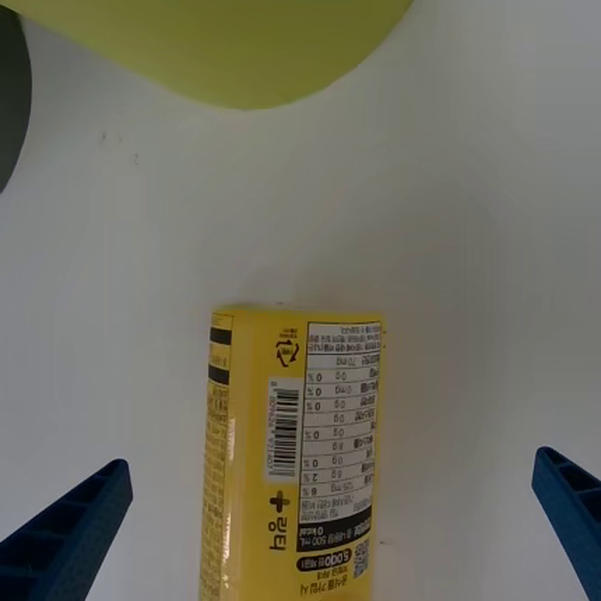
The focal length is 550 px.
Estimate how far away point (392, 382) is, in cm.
22.5
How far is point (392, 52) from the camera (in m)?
0.23
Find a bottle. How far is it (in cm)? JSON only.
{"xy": [291, 520], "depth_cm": 17.3}
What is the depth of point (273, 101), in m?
0.23
